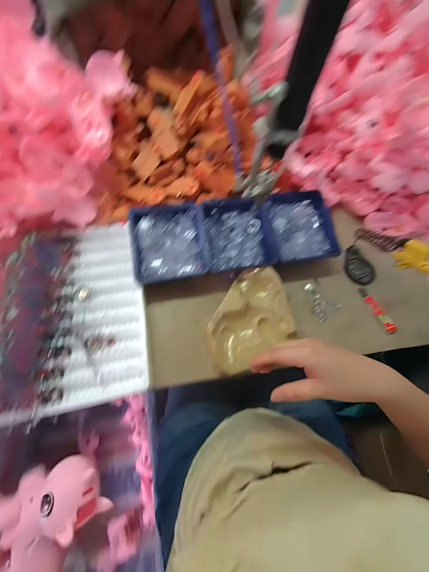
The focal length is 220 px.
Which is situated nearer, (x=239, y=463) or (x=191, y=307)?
(x=239, y=463)

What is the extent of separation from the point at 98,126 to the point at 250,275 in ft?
1.323

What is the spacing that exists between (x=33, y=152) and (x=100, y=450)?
103.9cm

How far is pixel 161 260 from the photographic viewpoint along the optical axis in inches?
17.35

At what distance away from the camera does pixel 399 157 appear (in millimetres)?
458

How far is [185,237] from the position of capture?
1.524ft

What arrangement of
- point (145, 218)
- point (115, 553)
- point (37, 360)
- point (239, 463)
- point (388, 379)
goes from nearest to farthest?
point (388, 379) < point (239, 463) < point (37, 360) < point (145, 218) < point (115, 553)

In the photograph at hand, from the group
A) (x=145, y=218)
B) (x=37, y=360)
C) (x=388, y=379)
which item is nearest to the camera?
(x=388, y=379)

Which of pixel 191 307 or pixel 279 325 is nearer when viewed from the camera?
pixel 279 325

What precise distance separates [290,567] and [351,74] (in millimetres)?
779

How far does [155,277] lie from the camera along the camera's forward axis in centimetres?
43.3

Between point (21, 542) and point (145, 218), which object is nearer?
point (21, 542)

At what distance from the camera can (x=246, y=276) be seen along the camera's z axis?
1.498ft

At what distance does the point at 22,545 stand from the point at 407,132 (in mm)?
830

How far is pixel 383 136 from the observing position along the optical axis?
44.4 cm

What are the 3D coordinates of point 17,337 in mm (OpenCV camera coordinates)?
(-323, 84, 358)

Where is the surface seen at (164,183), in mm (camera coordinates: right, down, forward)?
(-113, -234, 498)

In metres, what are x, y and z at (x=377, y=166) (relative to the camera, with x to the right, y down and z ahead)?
(0.354, -0.259, 0.474)

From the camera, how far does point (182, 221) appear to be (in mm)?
477

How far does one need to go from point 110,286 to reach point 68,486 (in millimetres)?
309

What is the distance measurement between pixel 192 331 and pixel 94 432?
817 mm

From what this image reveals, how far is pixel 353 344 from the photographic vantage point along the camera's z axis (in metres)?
0.434

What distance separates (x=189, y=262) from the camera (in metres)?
0.457
